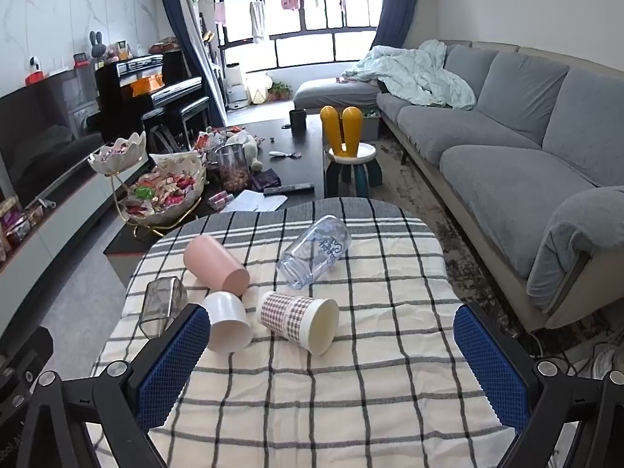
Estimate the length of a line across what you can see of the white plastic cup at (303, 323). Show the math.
True size ≈ 10.4 cm
Edges: (257, 318), (336, 328)
Size in the image = √((336 − 257)² + (328 − 318)²) = 80 px
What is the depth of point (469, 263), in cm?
115.3
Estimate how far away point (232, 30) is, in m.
3.669
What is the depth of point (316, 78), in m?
4.430
